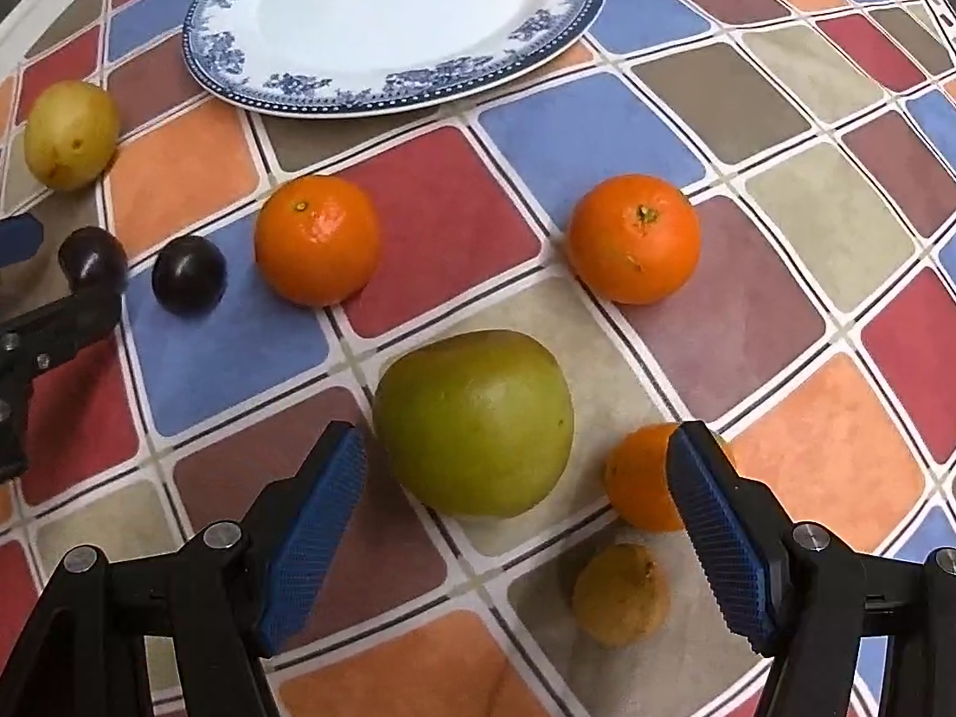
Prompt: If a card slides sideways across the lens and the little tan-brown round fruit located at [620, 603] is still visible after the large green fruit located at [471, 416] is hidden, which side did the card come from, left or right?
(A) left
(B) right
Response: (A) left

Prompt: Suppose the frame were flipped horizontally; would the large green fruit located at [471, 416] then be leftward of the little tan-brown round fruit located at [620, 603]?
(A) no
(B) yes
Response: (A) no

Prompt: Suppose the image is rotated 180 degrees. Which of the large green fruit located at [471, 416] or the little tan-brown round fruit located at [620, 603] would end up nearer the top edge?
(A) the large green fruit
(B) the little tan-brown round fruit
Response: (B) the little tan-brown round fruit

